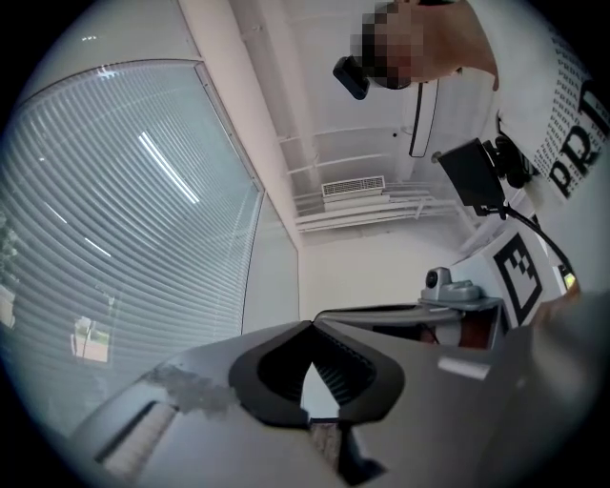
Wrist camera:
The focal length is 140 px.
How far from the camera would you say the spot at pixel column 355, row 182 is?
~1.79 meters
What depth does the camera see the spot at pixel column 408, row 298 at?
~1.72 meters
Work out whether the spot at pixel column 355, row 287 or the spot at pixel column 261, row 148 is the more distant one.
the spot at pixel column 355, row 287
Distance from camera: which is greater, the spot at pixel column 192, row 129 or the spot at pixel column 360, row 274?
the spot at pixel column 360, row 274
how far between the spot at pixel column 192, row 129 and the spot at pixel column 360, row 274
~2.21 meters
What's the range from the camera to the spot at pixel column 334, row 135?
~1.62 meters
